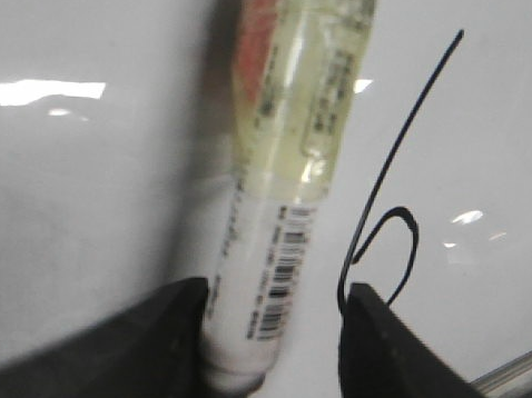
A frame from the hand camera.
**Question:** Is the marker seen at (292, 135) higher or lower than the gripper's aim point in the wrist camera, and by what distance? Give it in inches.
**Answer:** Jog 1.6 inches up.

